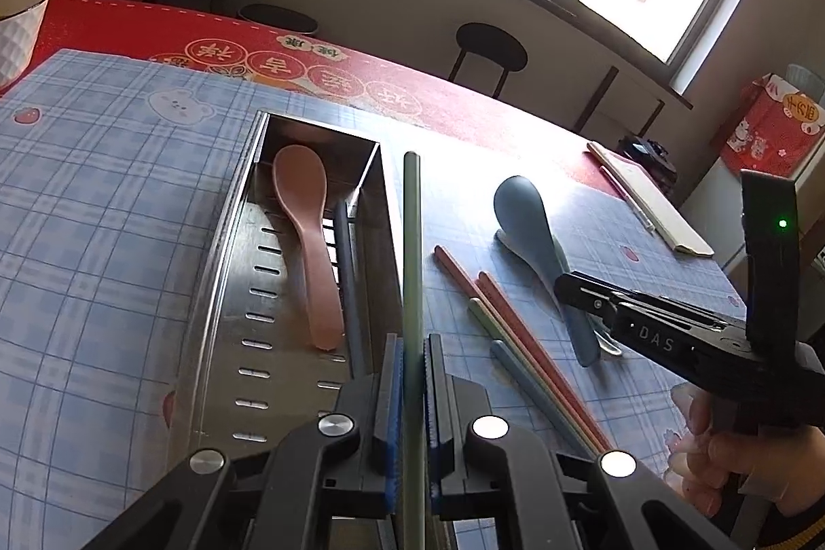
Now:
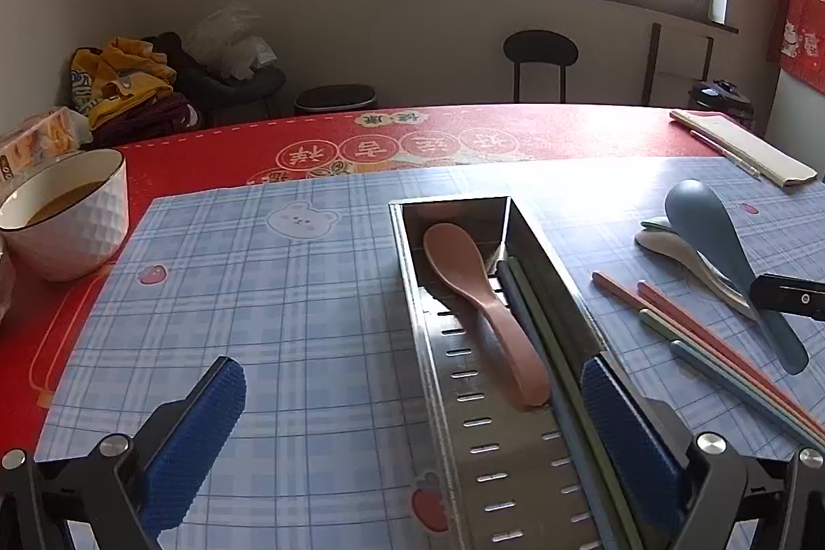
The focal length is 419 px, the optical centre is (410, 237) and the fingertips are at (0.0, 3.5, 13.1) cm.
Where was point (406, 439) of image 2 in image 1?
[181, 337]
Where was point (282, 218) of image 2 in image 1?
[162, 99]
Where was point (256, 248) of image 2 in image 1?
[126, 117]
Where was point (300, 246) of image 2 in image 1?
[165, 128]
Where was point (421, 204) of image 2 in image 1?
[288, 120]
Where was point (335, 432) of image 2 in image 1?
[118, 308]
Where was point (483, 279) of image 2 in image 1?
[317, 210]
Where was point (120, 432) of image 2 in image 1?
out of view
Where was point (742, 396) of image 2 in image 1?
[554, 422]
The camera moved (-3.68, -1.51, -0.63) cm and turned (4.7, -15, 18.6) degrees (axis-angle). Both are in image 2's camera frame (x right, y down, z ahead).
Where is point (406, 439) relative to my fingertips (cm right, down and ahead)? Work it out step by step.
Match in image 1: (181, 337)
Lens distortion: too large to triangulate
Depth ≈ 19.2 cm
Right of the camera ≈ -0.2 cm
Down from the camera ≈ 10.1 cm
From the fingertips = (right, down, depth) − fingertips = (-0.2, 10.1, 19.2) − (0.0, 3.5, 13.1) = (-0.2, 6.6, 6.1) cm
Between the fingers? no
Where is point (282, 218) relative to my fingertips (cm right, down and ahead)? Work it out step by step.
Match in image 1: (162, 99)
Lens distortion: too large to triangulate
Depth ≈ 35.7 cm
Right of the camera ≈ -11.3 cm
Down from the camera ≈ -1.7 cm
From the fingertips = (right, down, depth) − fingertips = (-11.3, -1.7, 35.7) − (0.0, 3.5, 13.1) = (-11.3, -5.2, 22.6) cm
Between the fingers? no
